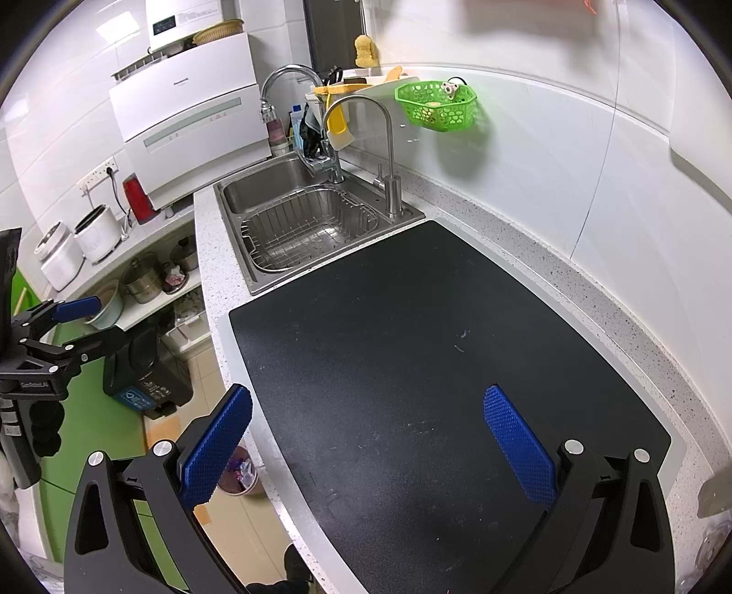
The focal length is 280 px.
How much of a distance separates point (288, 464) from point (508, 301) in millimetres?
394

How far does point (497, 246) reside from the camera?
0.50 m

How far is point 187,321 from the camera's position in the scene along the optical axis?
4.169 feet

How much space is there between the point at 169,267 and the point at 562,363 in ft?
5.15

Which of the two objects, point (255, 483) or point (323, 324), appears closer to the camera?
point (323, 324)

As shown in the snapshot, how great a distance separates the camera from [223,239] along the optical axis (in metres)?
0.61

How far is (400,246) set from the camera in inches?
20.56

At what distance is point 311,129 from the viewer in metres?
0.84

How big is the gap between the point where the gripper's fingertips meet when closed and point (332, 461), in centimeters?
21.1

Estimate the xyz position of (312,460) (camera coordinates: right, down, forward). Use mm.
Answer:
(-66, 174, 287)

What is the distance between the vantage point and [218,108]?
0.71 m

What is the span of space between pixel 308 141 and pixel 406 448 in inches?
39.77

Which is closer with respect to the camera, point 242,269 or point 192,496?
point 192,496

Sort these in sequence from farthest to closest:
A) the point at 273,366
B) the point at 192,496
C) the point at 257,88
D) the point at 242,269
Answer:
the point at 257,88 → the point at 242,269 → the point at 273,366 → the point at 192,496

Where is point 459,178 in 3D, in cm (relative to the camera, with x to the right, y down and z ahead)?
(18.7, -27.4, 51.7)

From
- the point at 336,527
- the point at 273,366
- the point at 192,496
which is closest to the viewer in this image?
the point at 192,496

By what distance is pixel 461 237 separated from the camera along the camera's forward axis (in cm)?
52.8

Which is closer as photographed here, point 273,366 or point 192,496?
point 192,496

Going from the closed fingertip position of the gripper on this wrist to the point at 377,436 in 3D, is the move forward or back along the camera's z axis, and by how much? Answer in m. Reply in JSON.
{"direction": "forward", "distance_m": 0.173}

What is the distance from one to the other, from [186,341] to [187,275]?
398 mm

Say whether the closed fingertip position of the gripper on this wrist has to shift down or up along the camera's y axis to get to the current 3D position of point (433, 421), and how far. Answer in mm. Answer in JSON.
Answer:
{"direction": "down", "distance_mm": 95}

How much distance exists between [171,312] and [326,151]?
1.28 metres

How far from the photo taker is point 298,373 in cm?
36.4

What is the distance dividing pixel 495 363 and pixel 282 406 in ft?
0.94

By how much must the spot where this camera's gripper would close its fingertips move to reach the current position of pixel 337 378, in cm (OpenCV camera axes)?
(-4.2, 5.2, 22.7)

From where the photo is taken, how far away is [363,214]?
0.64m

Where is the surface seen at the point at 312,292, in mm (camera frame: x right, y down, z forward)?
(-95, -30, 462)
